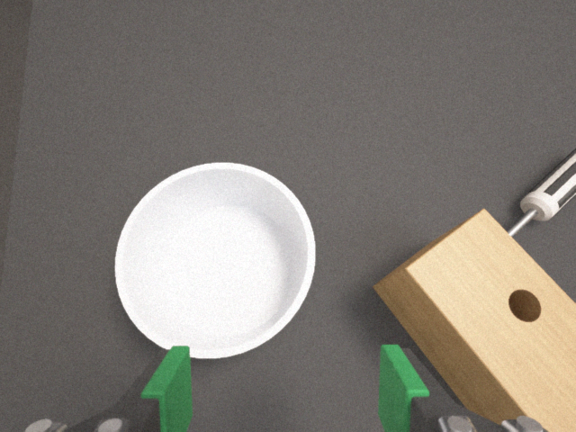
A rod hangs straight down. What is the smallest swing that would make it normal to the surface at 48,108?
0°
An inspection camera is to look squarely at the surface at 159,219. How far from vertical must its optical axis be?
83°
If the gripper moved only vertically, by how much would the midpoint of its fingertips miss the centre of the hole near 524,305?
117 millimeters
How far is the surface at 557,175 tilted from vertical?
39°
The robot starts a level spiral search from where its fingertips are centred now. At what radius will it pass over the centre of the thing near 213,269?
70 millimeters
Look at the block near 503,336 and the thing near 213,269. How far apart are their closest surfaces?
44 millimeters
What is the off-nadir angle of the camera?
20°
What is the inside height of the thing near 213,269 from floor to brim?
45 millimeters
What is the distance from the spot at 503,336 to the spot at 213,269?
169 millimeters
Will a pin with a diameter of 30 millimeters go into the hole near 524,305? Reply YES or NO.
NO
